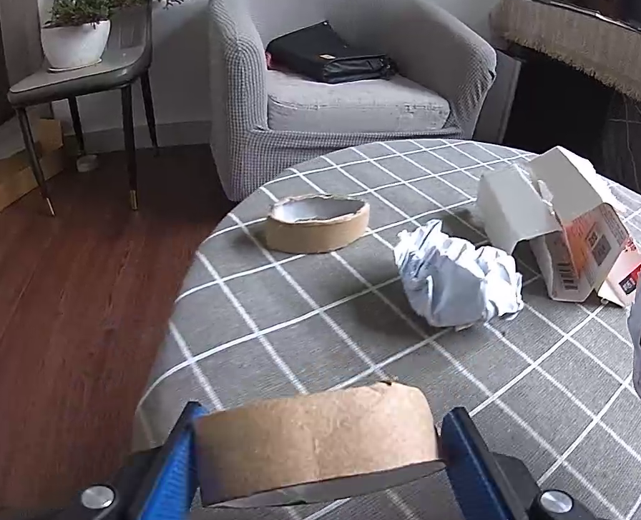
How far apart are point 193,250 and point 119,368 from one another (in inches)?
15.54

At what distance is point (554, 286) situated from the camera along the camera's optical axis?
0.741 ft

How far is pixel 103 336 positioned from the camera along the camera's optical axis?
0.84 meters

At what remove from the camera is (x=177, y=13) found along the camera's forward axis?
128.2cm

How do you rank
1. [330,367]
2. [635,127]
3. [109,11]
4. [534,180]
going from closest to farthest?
1. [330,367]
2. [534,180]
3. [109,11]
4. [635,127]

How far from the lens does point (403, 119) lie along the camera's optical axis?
104.9 cm

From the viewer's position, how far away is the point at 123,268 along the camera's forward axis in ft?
3.36

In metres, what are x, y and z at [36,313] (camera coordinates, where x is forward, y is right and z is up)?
(0.881, -0.672, -0.113)

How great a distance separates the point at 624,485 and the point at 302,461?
0.480 ft

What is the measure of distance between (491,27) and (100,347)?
5.478 ft

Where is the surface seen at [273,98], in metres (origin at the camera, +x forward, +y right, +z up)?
(0.952, -0.106, 0.368)

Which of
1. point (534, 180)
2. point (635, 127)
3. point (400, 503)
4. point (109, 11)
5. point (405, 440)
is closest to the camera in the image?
point (405, 440)

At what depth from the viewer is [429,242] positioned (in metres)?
0.20

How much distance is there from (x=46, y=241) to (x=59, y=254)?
0.10 m

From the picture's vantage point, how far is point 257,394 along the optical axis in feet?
0.54

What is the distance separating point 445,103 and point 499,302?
3.368 ft

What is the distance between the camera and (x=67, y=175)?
1433 millimetres

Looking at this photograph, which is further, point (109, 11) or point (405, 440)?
point (109, 11)

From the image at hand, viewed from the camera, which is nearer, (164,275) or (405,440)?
(405,440)

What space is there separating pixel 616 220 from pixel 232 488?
8.94 inches

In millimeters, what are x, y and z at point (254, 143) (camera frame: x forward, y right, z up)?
(980, -151, 268)

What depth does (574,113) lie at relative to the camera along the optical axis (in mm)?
1392

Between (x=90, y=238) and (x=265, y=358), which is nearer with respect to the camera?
(x=265, y=358)
